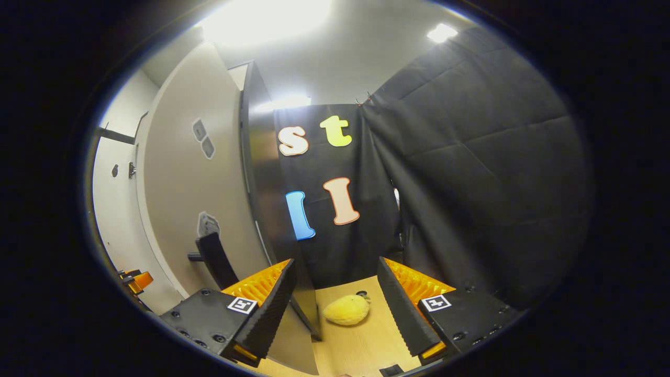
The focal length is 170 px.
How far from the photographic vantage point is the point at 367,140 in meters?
1.072

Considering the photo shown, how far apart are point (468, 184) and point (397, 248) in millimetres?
646

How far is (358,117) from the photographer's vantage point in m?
1.117

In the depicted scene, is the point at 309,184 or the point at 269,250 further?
the point at 309,184

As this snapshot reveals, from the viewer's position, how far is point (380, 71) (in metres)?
1.685

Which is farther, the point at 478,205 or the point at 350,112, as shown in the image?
the point at 350,112

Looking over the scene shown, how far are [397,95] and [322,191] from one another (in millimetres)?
773

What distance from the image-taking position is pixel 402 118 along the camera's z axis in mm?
760

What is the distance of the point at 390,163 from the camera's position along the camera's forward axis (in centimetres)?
94.7

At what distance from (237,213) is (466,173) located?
0.730m

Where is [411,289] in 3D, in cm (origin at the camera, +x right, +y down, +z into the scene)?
(5.1, 7.4, 8.5)

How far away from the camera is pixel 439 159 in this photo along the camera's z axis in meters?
0.610

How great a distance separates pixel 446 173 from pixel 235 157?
737 millimetres

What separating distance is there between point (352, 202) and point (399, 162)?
38.7 cm

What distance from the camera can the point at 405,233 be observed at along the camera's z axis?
0.922 m

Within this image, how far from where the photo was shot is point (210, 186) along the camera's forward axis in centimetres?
16.7

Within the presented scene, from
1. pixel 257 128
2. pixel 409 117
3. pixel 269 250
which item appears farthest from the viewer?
pixel 409 117

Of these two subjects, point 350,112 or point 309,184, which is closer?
point 309,184

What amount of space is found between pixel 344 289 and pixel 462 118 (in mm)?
1095

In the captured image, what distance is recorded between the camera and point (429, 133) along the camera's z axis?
625mm

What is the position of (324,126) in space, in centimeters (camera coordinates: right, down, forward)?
(-7.2, -49.7, 103.7)

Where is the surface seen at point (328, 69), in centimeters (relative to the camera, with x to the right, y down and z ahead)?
(-8.5, -181.7, 161.6)

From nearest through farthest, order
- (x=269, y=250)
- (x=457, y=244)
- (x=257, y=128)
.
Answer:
(x=269, y=250) → (x=257, y=128) → (x=457, y=244)
